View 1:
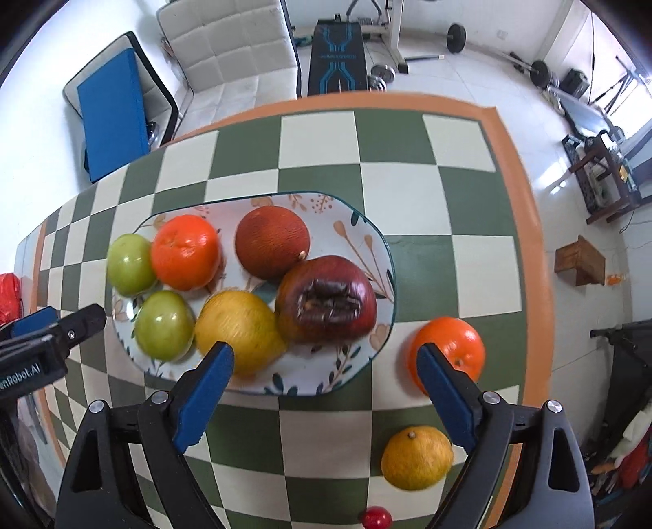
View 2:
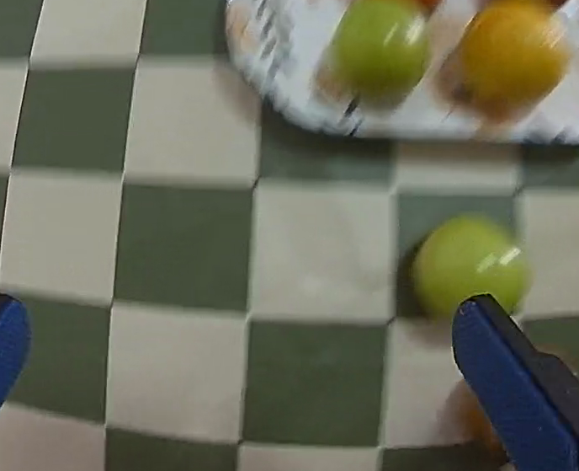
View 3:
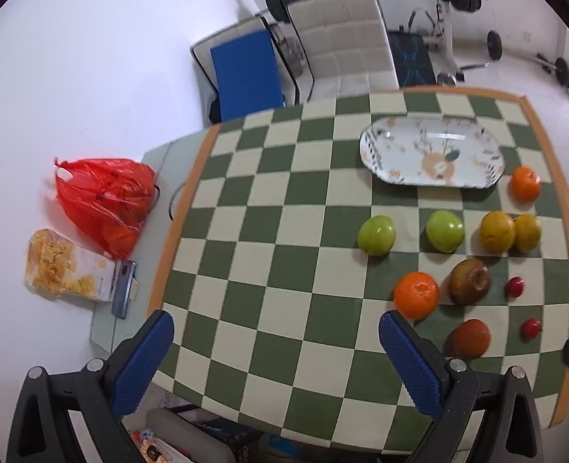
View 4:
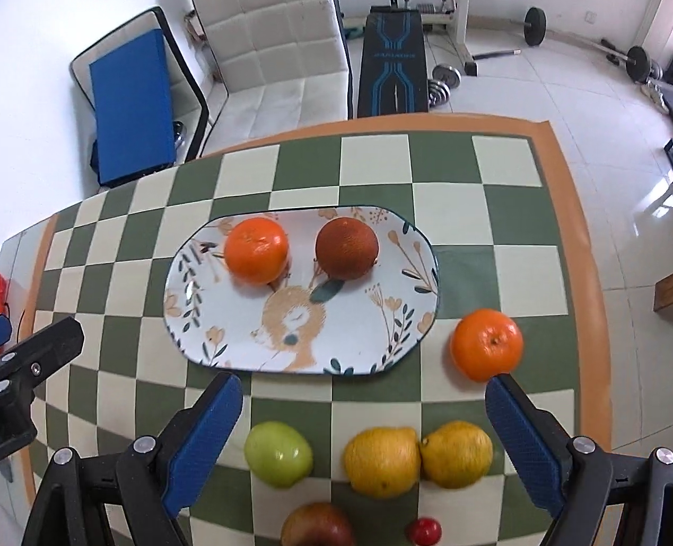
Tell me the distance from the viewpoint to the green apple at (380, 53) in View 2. roughly 0.248 m
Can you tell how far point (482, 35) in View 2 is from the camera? roughly 0.248 m
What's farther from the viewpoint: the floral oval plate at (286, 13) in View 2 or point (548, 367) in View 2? the floral oval plate at (286, 13) in View 2
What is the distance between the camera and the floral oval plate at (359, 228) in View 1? roughly 0.189 m
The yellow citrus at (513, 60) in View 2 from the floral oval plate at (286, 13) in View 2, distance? roughly 0.141 m
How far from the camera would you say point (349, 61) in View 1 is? roughly 0.941 m
